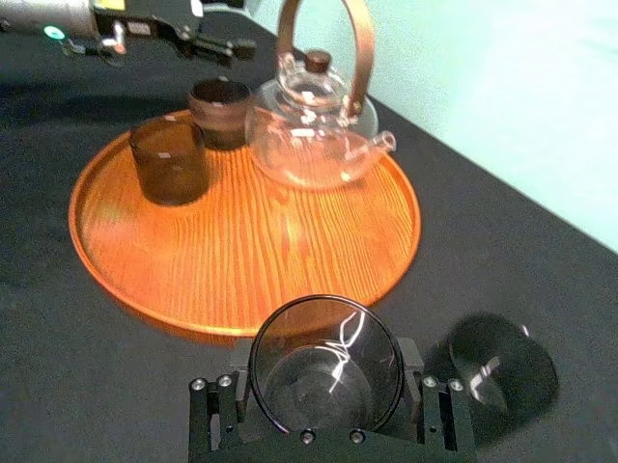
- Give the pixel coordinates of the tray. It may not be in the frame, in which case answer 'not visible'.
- column 262, row 242
